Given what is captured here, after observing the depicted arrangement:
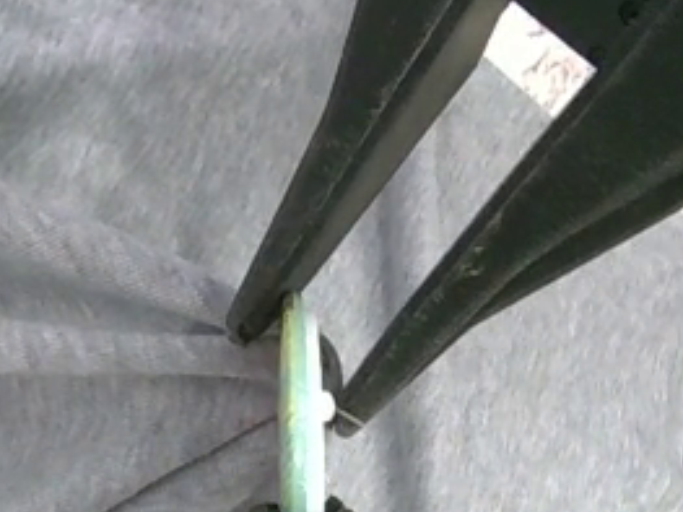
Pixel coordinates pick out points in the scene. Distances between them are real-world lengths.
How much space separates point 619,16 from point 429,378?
177 millimetres

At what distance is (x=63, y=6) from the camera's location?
0.277 meters

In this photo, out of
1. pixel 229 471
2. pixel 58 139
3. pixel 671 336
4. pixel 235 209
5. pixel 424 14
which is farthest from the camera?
pixel 671 336

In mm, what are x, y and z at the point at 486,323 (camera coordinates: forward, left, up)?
(348, -50, -23)

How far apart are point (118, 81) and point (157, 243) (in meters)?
0.044

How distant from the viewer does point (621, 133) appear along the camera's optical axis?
0.414ft

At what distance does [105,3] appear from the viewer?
0.284 metres

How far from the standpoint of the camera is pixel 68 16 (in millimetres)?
277

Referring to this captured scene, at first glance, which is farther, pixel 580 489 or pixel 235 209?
pixel 580 489

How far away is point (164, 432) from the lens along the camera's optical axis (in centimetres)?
17.9

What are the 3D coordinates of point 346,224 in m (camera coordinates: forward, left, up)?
(0.157, -0.001, 0.004)

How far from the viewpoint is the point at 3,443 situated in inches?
7.67

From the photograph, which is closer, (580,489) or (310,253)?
(310,253)

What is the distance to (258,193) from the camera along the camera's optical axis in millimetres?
303

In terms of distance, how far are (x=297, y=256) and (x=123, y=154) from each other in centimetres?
14.2

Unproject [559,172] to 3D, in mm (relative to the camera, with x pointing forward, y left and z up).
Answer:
(131, -28, 10)

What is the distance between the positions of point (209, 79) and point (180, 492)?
15.1 centimetres

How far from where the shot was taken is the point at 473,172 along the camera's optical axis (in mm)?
355

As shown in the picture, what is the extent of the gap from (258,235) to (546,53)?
0.150 metres

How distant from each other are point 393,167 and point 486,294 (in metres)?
0.030

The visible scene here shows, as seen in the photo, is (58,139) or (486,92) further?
(486,92)

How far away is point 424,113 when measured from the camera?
0.156 meters

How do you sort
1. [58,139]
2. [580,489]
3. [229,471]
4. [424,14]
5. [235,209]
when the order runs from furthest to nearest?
[580,489], [235,209], [58,139], [229,471], [424,14]
